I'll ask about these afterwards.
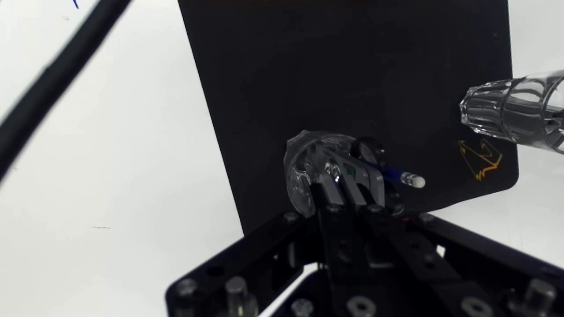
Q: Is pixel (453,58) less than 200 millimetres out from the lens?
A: no
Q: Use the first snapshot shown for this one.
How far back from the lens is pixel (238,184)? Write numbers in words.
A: four hundred millimetres
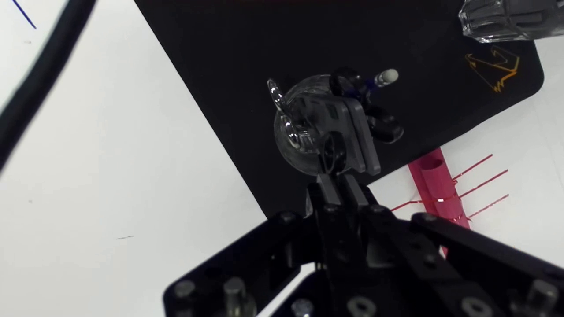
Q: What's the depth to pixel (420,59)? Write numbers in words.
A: three hundred sixty-nine millimetres
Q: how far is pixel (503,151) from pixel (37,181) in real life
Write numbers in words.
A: five hundred seventy-two millimetres
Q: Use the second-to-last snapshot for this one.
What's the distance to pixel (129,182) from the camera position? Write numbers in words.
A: three hundred eighty-nine millimetres
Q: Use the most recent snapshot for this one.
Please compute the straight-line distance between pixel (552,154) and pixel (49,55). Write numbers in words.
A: six hundred fifteen millimetres
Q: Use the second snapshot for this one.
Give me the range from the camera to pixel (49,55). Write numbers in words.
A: three hundred forty-seven millimetres
